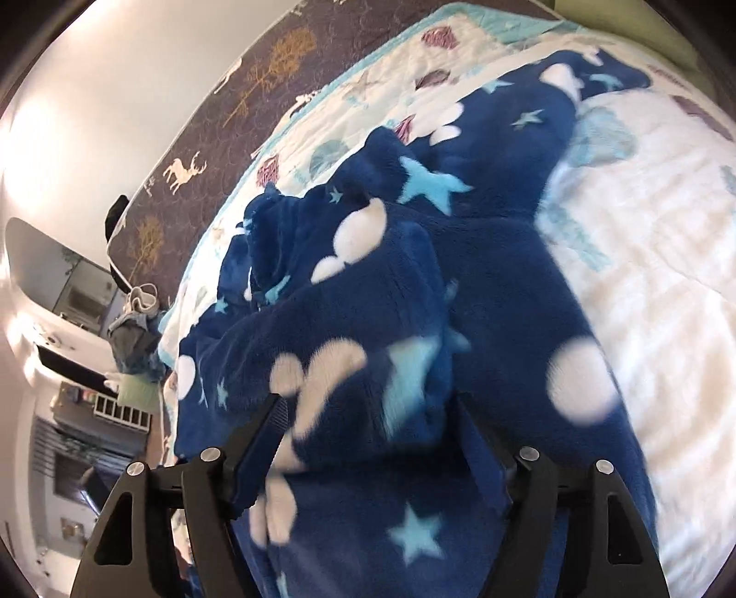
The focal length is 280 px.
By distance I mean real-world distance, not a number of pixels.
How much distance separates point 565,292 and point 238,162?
2.974ft

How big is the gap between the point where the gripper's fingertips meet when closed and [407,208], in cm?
11.8

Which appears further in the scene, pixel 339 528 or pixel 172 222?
pixel 172 222

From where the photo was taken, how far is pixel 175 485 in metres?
0.060

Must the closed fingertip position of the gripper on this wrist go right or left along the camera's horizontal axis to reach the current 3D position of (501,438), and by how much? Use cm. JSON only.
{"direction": "right", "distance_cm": 4.0}

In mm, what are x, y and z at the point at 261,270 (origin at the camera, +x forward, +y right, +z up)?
(264, -109, 54)

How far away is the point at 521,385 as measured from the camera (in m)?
0.095

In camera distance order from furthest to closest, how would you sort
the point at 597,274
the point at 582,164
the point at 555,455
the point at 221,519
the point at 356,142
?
the point at 356,142 > the point at 582,164 > the point at 597,274 > the point at 555,455 > the point at 221,519

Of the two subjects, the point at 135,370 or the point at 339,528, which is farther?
the point at 135,370

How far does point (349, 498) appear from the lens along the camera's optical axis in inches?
4.85

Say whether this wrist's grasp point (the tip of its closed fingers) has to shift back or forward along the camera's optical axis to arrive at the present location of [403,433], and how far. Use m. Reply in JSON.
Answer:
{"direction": "back", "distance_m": 0.026}

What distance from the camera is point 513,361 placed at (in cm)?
10.0

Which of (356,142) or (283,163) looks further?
(283,163)

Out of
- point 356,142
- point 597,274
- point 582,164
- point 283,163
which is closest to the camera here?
point 597,274

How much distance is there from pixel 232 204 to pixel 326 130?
0.350 meters

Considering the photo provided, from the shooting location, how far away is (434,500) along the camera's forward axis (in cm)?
9.8

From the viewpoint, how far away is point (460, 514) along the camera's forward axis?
0.088 metres

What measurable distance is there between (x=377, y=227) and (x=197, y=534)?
192mm

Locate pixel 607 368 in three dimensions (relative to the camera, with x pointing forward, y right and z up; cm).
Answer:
(8.1, 9.2, -1.7)

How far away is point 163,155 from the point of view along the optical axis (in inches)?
31.33

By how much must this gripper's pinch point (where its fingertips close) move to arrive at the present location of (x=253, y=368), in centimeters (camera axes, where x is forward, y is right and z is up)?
(5.9, -8.4, 0.5)

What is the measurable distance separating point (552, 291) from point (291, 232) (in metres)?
0.248

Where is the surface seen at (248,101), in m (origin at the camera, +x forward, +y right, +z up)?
(0.643, -0.396, 0.723)

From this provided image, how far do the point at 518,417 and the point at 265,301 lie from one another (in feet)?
0.770

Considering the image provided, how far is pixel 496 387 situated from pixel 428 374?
1.10 inches

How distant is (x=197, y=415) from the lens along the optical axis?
26.6cm
